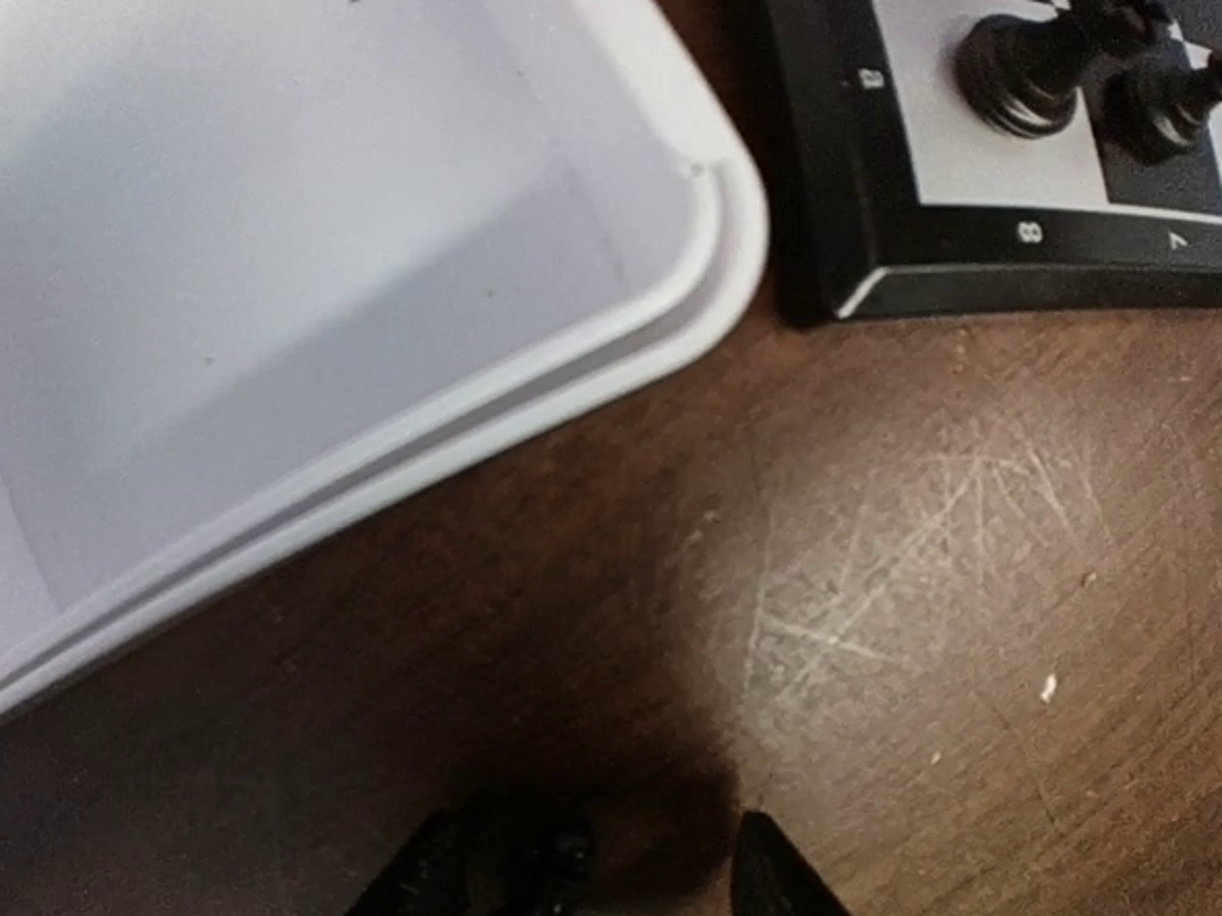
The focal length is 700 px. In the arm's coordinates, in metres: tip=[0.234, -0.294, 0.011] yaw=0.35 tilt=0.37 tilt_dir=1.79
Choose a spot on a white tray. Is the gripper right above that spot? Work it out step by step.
White tray: at (278, 242)
Going straight down, the gripper lands at: (600, 836)
Offset right in the image: about -0.043 m
Offset up in the image: about 0.085 m
Image right, in the arm's axes = (cos(yaw), sin(yaw)) = (cos(0.35), sin(0.35)) = (0.939, 0.343)
Image up, in the arm's axes = (-sin(yaw), cos(yaw)) = (-0.343, 0.939)
Move = offset right * image right + offset up * image up = -0.043 * (0.939, 0.343) + 0.085 * (-0.343, 0.939) = (-0.070, 0.065) m
New position = tip + move = (0.234, -0.294) + (-0.070, 0.065) = (0.164, -0.229) m
Distance to move = sqrt((-0.070)^2 + 0.065^2) = 0.096 m
Lined up (within 0.02 m)? 0.096 >= 0.02, so no
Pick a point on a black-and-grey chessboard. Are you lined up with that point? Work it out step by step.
Black-and-grey chessboard: at (931, 211)
Going straight down, the gripper lands at: (600, 836)
Offset right in the image: about 0.038 m
Offset up in the image: about 0.087 m
Image right, in the arm's axes = (cos(yaw), sin(yaw)) = (cos(0.35), sin(0.35)) = (0.939, 0.343)
Image up, in the arm's axes = (-sin(yaw), cos(yaw)) = (-0.343, 0.939)
Move = offset right * image right + offset up * image up = 0.038 * (0.939, 0.343) + 0.087 * (-0.343, 0.939) = (0.006, 0.095) m
New position = tip + move = (0.234, -0.294) + (0.006, 0.095) = (0.240, -0.199) m
Distance to move = sqrt(0.006^2 + 0.095^2) = 0.095 m
Lined up (within 0.02 m)? 0.095 >= 0.02, so no
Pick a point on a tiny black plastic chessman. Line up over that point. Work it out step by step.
Tiny black plastic chessman: at (1022, 67)
Going straight down, the gripper lands at: (600, 836)
Offset right in the image: about 0.049 m
Offset up in the image: about 0.105 m
Image right, in the arm's axes = (cos(yaw), sin(yaw)) = (cos(0.35), sin(0.35)) = (0.939, 0.343)
Image up, in the arm's axes = (-sin(yaw), cos(yaw)) = (-0.343, 0.939)
Move = offset right * image right + offset up * image up = 0.049 * (0.939, 0.343) + 0.105 * (-0.343, 0.939) = (0.010, 0.115) m
New position = tip + move = (0.234, -0.294) + (0.010, 0.115) = (0.244, -0.179) m
Distance to move = sqrt(0.010^2 + 0.115^2) = 0.115 m
Already lined up (within 0.02 m)? 0.115 >= 0.02, so no
